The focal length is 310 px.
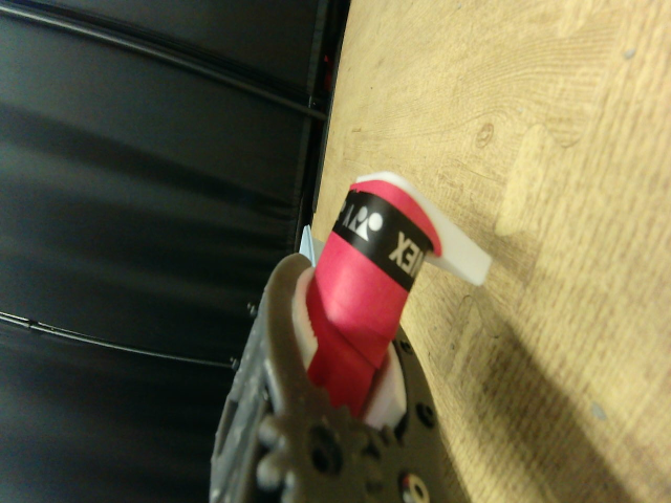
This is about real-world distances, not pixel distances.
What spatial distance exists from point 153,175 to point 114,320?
0.300 metres

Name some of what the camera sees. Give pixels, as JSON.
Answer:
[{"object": "red handle", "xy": [362, 304]}]

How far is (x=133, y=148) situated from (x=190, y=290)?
0.309m

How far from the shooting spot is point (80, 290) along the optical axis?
2.011 ft

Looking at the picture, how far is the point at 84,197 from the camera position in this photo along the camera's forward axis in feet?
1.981

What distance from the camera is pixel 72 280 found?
0.609 m

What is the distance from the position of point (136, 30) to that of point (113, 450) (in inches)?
29.93

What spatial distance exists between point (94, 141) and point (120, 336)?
38.5 cm

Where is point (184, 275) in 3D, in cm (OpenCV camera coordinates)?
(-27.4, 9.5, 66.3)

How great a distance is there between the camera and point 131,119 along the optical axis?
1.981 feet

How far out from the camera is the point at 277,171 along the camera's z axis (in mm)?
689

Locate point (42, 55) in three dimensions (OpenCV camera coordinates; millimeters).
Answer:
(-482, -314, 547)

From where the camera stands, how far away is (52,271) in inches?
23.64

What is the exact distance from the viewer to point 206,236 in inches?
26.27

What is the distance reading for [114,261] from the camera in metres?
0.626
